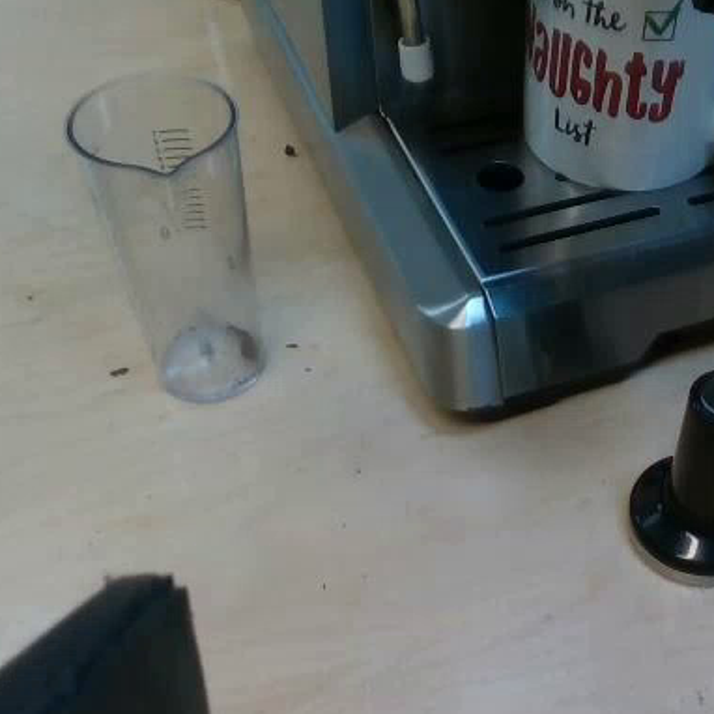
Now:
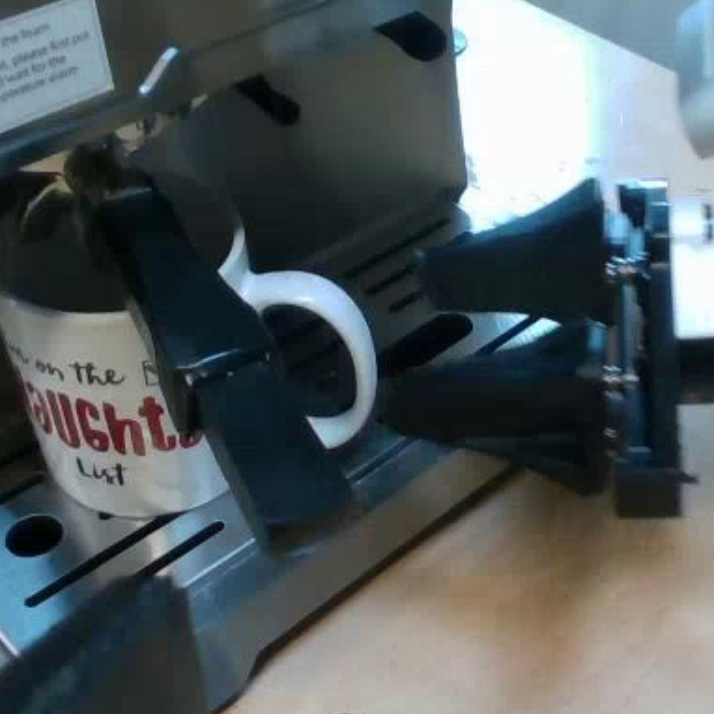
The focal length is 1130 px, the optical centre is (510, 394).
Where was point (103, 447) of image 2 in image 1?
[583, 100]
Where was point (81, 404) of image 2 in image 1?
[580, 47]
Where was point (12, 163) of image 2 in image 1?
out of view
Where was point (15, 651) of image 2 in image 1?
[467, 254]
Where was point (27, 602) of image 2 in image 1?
[482, 222]
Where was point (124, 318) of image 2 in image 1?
out of view
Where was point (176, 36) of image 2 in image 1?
out of view
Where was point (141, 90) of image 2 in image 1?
out of view
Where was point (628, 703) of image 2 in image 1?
out of view
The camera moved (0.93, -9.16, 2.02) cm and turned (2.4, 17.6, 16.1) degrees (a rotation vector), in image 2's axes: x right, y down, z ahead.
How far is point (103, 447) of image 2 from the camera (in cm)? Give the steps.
Match in image 1: (583, 100)
Lens distortion: small
Without the rotation = (583, 100) rotated by (-2.4, -17.6, -16.1) degrees = (154, 180)
Shift in y = 180 − 447 = -267 px
Pixels from centre = 180 − 394 = -214 px
Depth = (focal length × move down − pixels from centre × move ahead) ÷ shift = (1130 × (-9.16) − (-214) × 2.02) ÷ (-267) = (-10350.8 − (-432.28)) ÷ (-267) = -9918.52 ÷ (-267) = 37.1 cm
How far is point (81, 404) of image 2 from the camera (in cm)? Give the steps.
Match in image 1: (580, 47)
Lens distortion: small
Without the rotation = (580, 47) rotated by (-2.4, -17.6, -16.1) degrees = (136, 128)
Shift in y = 128 − 404 = -276 px
Pixels from centre = 128 − 394 = -266 px
Depth = (focal length × move down − pixels from centre × move ahead) ÷ shift = (1130 × (-9.16) − (-266) × 2.02) ÷ (-276) = (-10350.8 − (-537.32)) ÷ (-276) = -9813.48 ÷ (-276) = 35.6 cm
